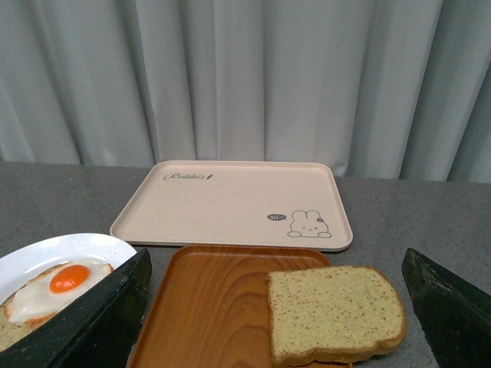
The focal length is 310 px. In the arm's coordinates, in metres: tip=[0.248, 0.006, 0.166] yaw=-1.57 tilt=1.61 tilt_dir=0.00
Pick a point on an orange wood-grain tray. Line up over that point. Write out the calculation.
Orange wood-grain tray: pixel (207, 321)
Where the gripper would land: below the image
Gap right in the image ≈ -0.061 m
Gap up in the image ≈ 0.161 m
Image right, in the arm's axes = (cos(yaw), sin(yaw)) = (cos(-1.57), sin(-1.57)) = (0.001, -1.000)
Image up, in the arm's axes = (-sin(yaw), cos(yaw)) = (1.000, 0.001)
Move = gap right × image right + gap up × image up = -0.061 × (0.001, -1.000) + 0.161 × (1.000, 0.001) = (0.161, 0.061) m
New position = tip + move = (0.248, 0.006) + (0.161, 0.061) = (0.409, 0.067) m
Length of the move = √(0.161² + 0.061²) = 0.172 m
Already lined up (within 0.02 m)? 0.172 ≥ 0.02, so no
